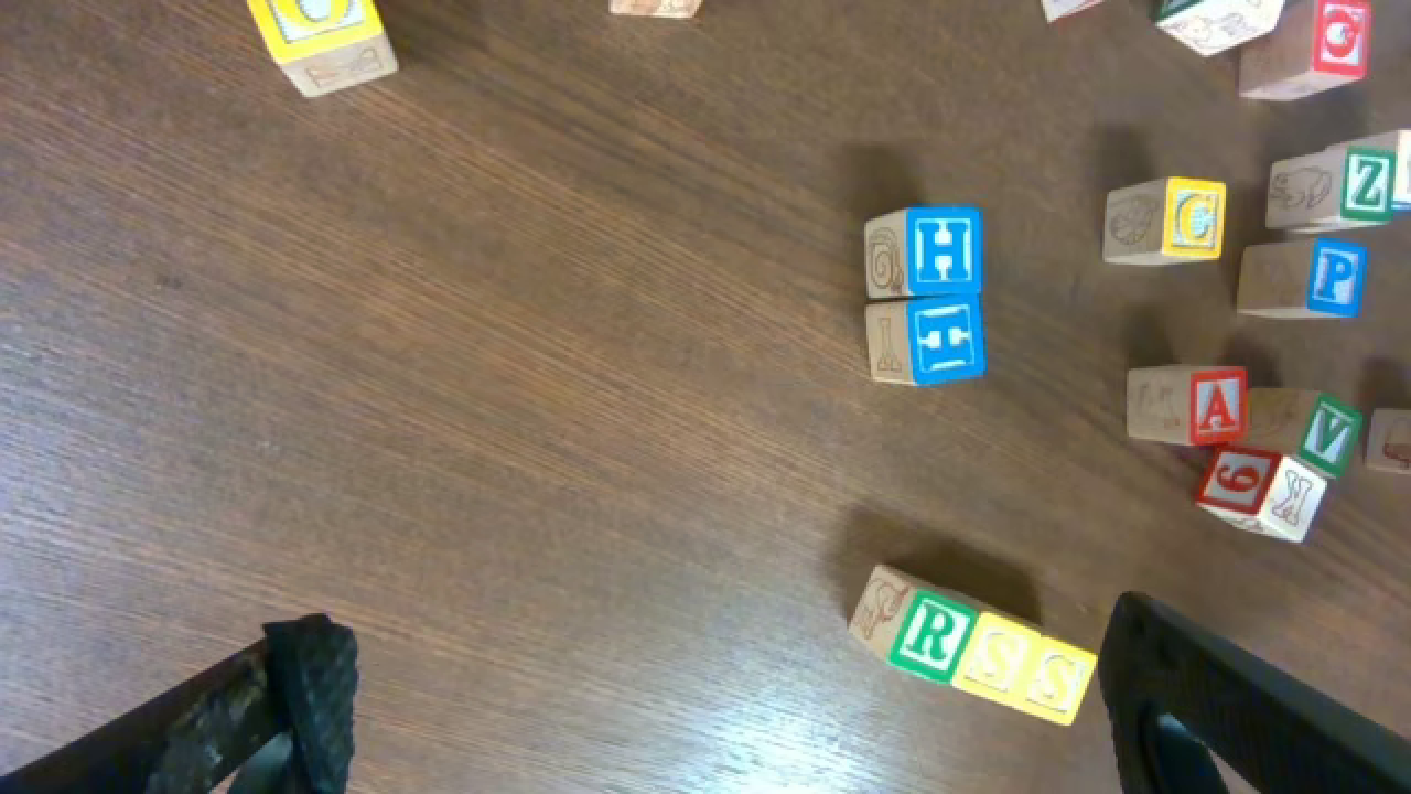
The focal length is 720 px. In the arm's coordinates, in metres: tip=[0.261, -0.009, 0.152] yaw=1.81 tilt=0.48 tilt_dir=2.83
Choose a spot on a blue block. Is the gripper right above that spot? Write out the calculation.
Blue block: at (942, 318)
Spot straight below the gripper: (580, 469)
Error right in the image ≈ 0.125 m
Error up in the image ≈ 0.056 m
Image right, in the arm's axes = (cos(yaw), sin(yaw)) = (cos(1.81), sin(1.81)) = (-0.237, 0.972)
Image up, in the arm's axes = (-sin(yaw), cos(yaw)) = (-0.972, -0.237)
Move = error right * image right + error up * image up = 0.125 * (-0.237, 0.972) + 0.056 * (-0.972, -0.237) = (-0.084, 0.108) m
Goal = tip + move = (0.261, -0.009) + (-0.084, 0.108) = (0.177, 0.099) m
Length of the move = sqrt((-0.084)^2 + 0.108^2) = 0.137 m
Lined up (within 0.02 m)? 0.137 >= 0.02, so no
